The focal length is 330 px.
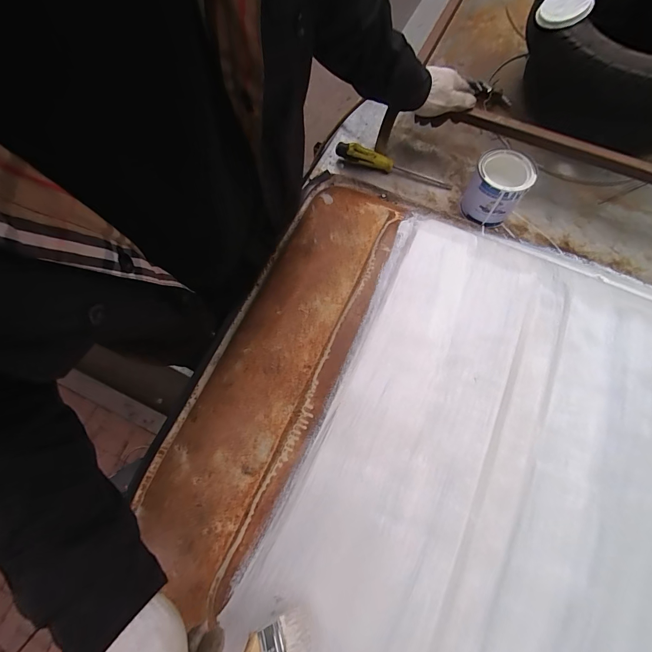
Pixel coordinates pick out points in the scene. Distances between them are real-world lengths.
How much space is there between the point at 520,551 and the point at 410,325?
11.51 inches

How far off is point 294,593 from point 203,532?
0.126 m

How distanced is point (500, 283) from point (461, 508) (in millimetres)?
312

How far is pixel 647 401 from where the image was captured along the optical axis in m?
0.425

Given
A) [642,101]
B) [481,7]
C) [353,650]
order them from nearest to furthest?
[353,650] < [642,101] < [481,7]

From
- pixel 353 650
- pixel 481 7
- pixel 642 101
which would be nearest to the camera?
pixel 353 650

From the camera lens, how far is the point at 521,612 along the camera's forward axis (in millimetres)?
362

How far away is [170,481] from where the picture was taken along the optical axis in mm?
420

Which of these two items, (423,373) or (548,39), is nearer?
(423,373)

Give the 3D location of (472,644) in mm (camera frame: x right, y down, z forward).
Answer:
(158, 342, 353)

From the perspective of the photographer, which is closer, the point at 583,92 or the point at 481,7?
the point at 583,92

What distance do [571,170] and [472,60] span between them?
1.132 feet

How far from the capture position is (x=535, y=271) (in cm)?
49.4

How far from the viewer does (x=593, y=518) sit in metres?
0.385

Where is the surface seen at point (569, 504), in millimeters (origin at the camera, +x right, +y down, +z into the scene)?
(288, 211, 389)

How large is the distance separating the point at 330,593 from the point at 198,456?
0.731ft

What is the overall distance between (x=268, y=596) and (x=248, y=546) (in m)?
0.056

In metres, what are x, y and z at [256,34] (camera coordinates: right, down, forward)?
(-0.042, -0.174, 0.196)

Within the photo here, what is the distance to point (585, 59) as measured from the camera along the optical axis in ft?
1.731

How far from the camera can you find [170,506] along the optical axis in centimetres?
41.0

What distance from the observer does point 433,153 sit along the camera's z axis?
650 mm

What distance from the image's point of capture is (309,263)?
503mm

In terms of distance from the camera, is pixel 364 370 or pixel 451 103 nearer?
pixel 364 370
